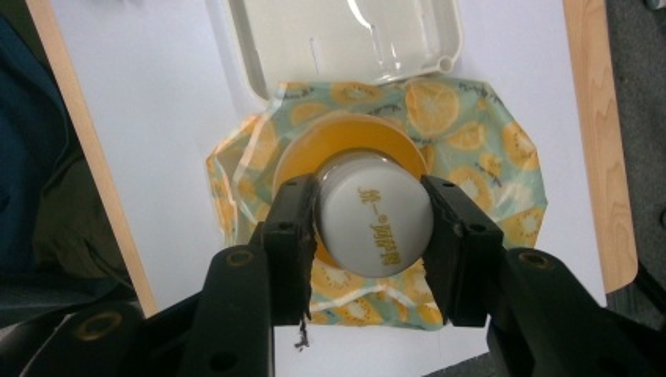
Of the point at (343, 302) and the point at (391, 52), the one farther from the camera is the point at (391, 52).
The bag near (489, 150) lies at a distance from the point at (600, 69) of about 231 millimetres.
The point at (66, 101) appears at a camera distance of 311 millimetres.
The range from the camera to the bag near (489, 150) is 314 millimetres.
